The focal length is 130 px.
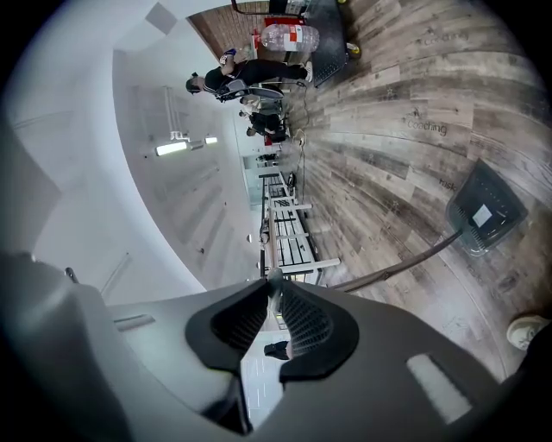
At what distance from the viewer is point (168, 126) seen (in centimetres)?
857.2

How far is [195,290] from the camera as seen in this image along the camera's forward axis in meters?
8.561

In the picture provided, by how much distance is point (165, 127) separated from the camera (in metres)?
8.450

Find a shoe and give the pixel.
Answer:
(529, 332)
